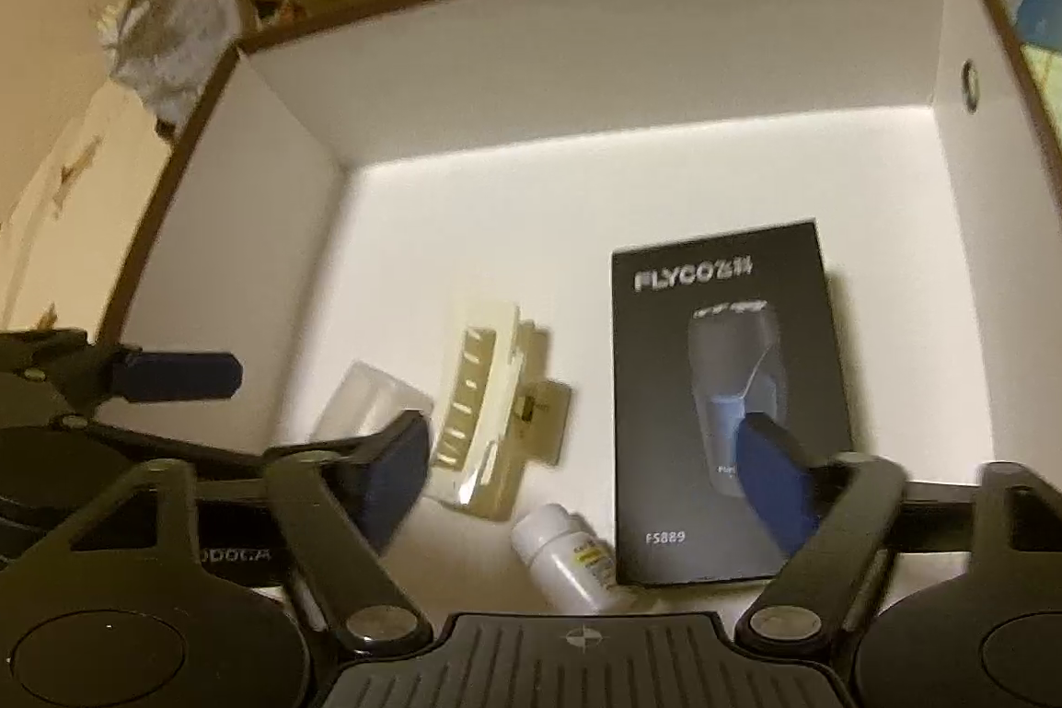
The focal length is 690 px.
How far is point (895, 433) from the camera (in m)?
0.24
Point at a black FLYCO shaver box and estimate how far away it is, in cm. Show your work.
Location: (724, 327)
Edges: (615, 406), (846, 400)
Apparent size = sqrt((846 - 615)^2 + (406 - 400)^2) = 231 px
Physical size: about 7.8 cm
Distance = focal length * physical size / apparent size = 690 * 7.8 / 231 = 23.3 cm
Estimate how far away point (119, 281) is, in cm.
24.3
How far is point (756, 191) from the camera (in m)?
0.31
